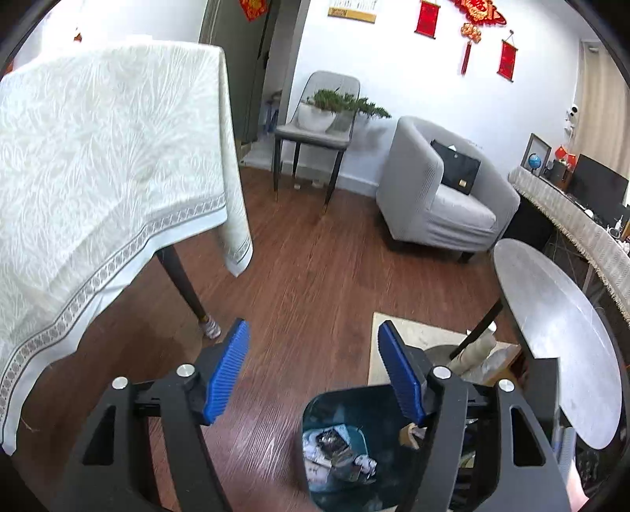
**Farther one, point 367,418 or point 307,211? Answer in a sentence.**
Point 307,211, it's more distant.

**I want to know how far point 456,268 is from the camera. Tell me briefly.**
Somewhere near 1.21 meters.

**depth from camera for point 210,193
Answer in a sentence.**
Point 210,193 sits about 0.33 meters away.

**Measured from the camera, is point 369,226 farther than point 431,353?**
Yes

